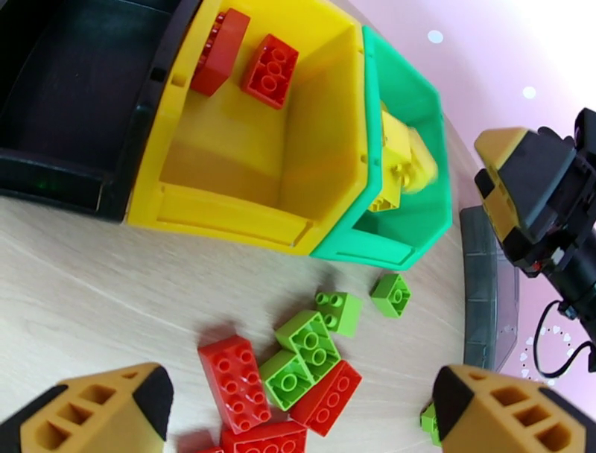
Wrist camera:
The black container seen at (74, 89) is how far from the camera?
Roughly 141 millimeters
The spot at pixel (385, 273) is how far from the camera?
Roughly 311 millimeters
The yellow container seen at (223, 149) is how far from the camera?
Roughly 208 millimeters
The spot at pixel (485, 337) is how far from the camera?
Roughly 406 millimeters
